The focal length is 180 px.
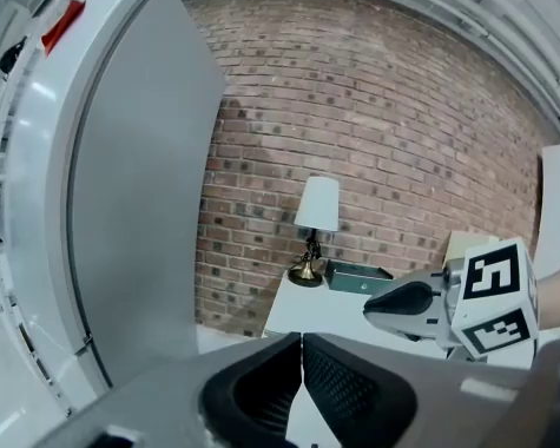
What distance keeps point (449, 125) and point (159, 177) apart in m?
1.250

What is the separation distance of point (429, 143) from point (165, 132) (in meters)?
1.036

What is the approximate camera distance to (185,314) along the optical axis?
66.5cm

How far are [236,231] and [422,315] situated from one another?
0.716 m

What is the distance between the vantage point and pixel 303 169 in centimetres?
72.1

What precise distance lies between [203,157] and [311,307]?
659 millimetres

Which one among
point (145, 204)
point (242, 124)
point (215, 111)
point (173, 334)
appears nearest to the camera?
point (145, 204)

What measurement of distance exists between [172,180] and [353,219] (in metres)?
0.673

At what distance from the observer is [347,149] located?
0.696 m

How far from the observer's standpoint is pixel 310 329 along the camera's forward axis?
35.5cm

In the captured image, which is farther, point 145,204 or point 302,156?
point 302,156

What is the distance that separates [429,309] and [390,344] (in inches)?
10.64

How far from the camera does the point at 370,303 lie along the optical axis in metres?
0.204

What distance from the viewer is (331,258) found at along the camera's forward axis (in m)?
0.726

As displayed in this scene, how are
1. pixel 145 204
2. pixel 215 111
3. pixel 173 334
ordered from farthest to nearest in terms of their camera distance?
pixel 215 111 > pixel 173 334 > pixel 145 204

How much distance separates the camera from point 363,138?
685mm

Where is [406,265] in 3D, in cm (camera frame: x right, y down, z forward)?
(58.4, 18.4, 68.8)

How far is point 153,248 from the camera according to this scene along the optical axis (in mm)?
471

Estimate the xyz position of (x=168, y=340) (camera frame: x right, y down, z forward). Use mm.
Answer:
(-433, 416, 532)

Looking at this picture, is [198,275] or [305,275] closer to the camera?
[305,275]

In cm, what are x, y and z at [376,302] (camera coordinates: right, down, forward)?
(12.8, 10.3, 20.0)

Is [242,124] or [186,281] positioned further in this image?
[242,124]

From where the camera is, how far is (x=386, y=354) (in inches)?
2.40
